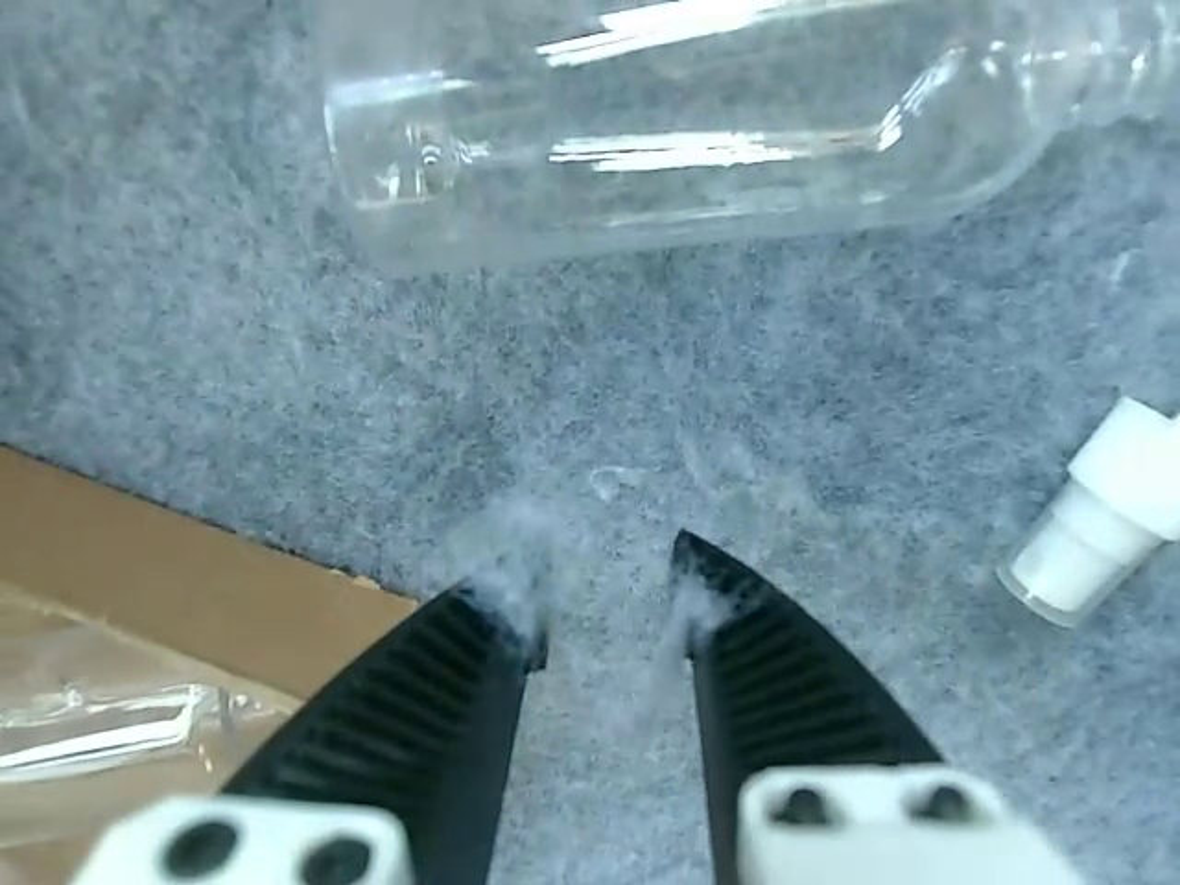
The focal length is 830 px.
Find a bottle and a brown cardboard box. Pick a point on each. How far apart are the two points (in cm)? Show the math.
Bottle: at (506, 129), depth ~ 13.6 cm
Brown cardboard box: at (150, 598), depth ~ 14.6 cm
Difference in the image plane ~ 10.0 cm
Depth difference = 14.6 - 13.6 = 1.0 cm
Distance = sqrt(difference in the image plane**2 + depth difference**2) = sqrt(10.0**2 + 1.0**2) = 10.0 cm
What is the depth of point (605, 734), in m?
0.196
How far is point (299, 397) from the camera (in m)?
0.159
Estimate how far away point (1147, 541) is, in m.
0.149
